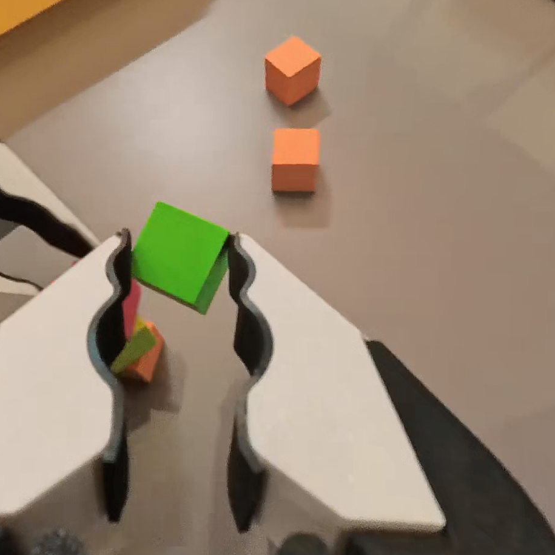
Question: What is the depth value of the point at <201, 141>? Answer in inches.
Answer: 12.4 in.

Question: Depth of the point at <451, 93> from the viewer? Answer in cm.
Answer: 33.0 cm.

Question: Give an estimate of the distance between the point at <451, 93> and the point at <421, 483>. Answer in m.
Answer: 0.306 m.

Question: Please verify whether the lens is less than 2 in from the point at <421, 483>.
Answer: No.

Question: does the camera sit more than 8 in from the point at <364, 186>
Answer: Yes.

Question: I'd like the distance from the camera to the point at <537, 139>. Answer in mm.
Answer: 314 mm.

